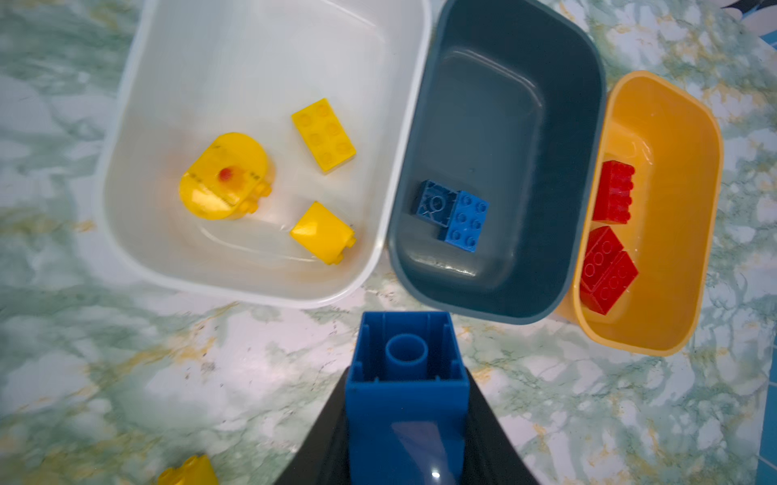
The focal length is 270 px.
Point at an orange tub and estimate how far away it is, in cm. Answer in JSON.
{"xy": [662, 132], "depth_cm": 31.3}
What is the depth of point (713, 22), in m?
0.383
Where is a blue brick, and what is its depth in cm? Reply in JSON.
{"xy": [468, 218], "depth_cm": 25.4}
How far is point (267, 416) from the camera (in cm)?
22.9
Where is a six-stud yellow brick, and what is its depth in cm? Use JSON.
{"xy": [319, 127], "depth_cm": 21.9}
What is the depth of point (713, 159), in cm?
28.6
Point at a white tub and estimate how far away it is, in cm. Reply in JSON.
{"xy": [230, 64], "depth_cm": 21.9}
